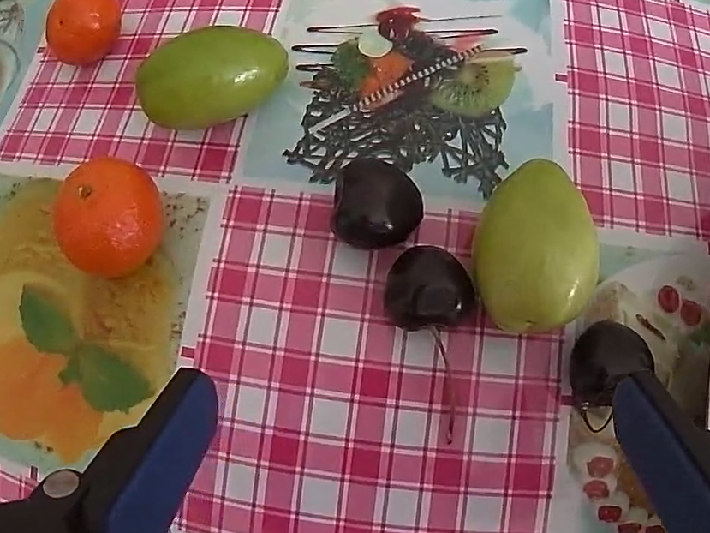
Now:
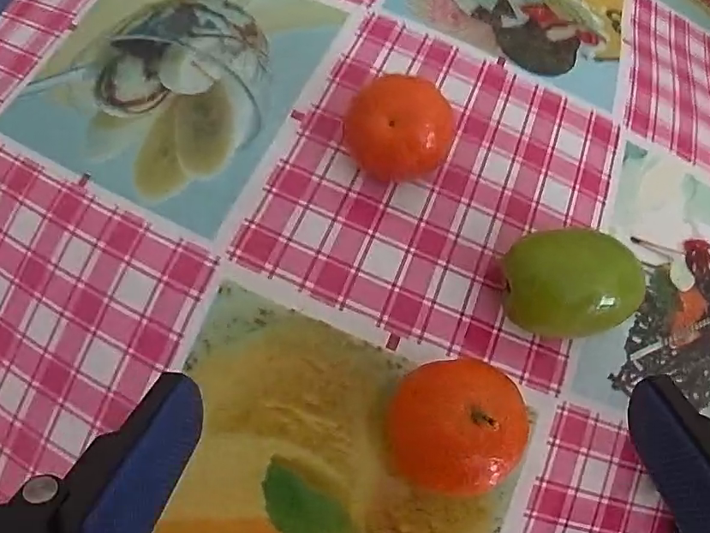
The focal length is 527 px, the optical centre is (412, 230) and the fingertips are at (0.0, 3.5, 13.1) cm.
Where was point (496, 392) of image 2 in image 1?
[104, 172]
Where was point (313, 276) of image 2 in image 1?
[43, 149]
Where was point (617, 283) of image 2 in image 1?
[223, 58]
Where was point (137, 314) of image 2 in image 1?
out of view
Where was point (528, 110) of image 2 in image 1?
out of view
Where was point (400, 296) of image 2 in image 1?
[97, 142]
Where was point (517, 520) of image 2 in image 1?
[200, 303]
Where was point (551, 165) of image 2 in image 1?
[224, 1]
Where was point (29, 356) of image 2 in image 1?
out of view
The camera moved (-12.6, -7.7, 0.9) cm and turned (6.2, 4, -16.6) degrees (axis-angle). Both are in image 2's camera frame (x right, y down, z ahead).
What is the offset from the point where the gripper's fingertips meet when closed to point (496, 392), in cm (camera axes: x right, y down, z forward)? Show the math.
Same point in image 1: (104, 172)
Lens distortion: too large to triangulate
Depth by eye ≈ 13.6 cm
Right of the camera ≈ 2.3 cm
Down from the camera ≈ 4.4 cm
From the fingertips = (right, down, depth) - fingertips = (2.3, 4.4, 13.6) - (0.0, 3.5, 13.1) = (2.3, 0.9, 0.5) cm
Between the fingers? maybe
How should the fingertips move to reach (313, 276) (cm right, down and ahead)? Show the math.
Same point in image 1: (43, 149)
Lens distortion: too large to triangulate
Depth by eye ≈ 17.0 cm
Right of the camera = (x - centre x) * depth / focal length = (313 - 412) * 17.0 / 527 = -3.2 cm
Down from the camera = (y - centre y) * depth / focal length = (276 - 230) * 17.0 / 527 = 1.5 cm
From the fingertips = (right, down, depth) - fingertips = (-3.2, 1.5, 17.0) - (0.0, 3.5, 13.1) = (-3.2, -2.0, 3.9) cm
Between the fingers? no
